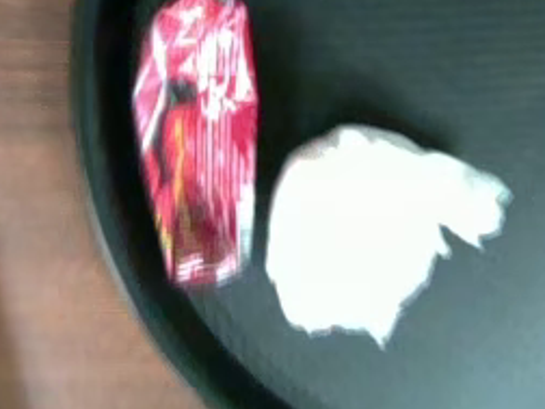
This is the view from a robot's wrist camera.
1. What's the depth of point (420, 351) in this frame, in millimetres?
292 mm
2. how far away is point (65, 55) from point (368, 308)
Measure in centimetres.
14.0 cm
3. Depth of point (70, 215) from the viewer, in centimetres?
27.1 cm
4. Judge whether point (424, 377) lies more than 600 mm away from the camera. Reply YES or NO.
NO
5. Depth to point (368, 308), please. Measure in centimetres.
25.6 cm
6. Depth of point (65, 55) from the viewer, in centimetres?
25.4 cm
